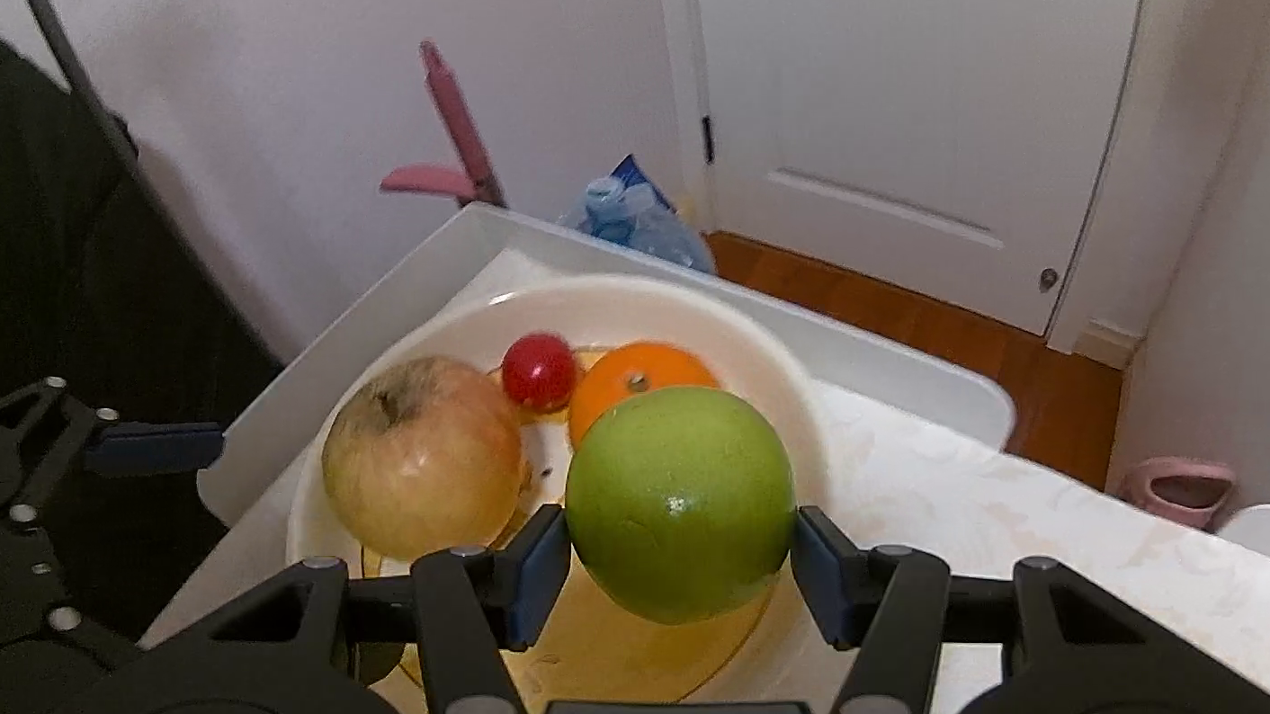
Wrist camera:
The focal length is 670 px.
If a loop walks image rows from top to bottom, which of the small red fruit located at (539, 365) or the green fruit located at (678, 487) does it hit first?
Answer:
the small red fruit
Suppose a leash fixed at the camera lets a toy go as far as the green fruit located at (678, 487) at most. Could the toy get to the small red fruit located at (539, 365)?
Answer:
no
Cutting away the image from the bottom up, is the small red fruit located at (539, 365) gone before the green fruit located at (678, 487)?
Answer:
no
